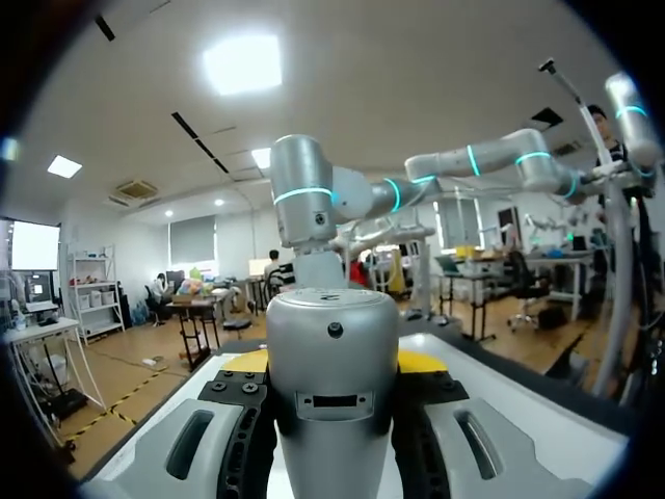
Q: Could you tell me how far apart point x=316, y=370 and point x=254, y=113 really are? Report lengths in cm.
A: 258.6 centimetres
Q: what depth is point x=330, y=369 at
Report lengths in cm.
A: 6.5 centimetres
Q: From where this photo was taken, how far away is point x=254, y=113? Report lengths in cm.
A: 189.5 centimetres
